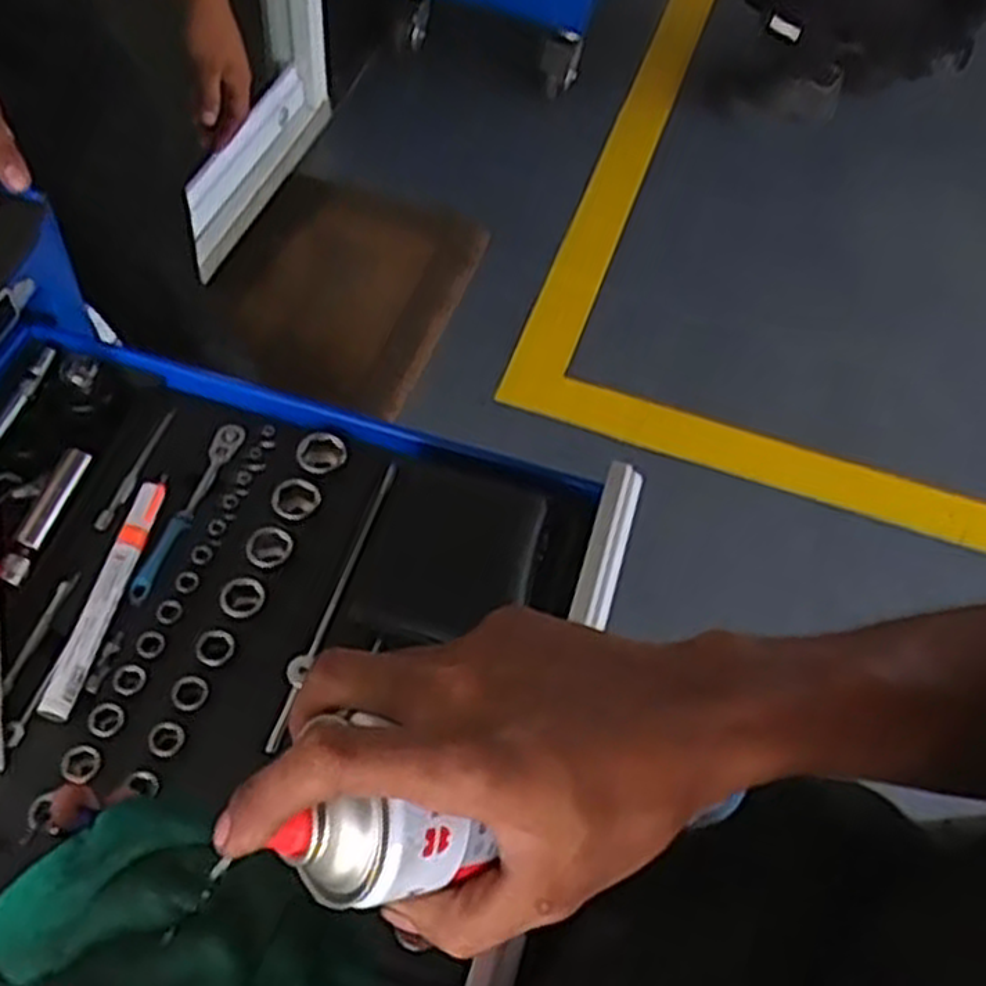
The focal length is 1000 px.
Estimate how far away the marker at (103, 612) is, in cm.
54.8
